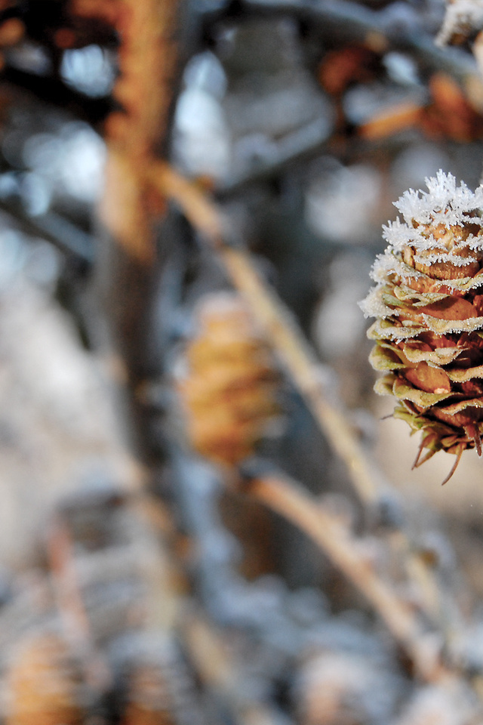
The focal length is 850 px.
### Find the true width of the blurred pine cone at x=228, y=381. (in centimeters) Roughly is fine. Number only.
2

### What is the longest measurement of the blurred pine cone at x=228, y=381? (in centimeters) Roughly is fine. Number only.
3

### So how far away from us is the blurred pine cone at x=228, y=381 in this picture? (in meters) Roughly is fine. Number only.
0.15

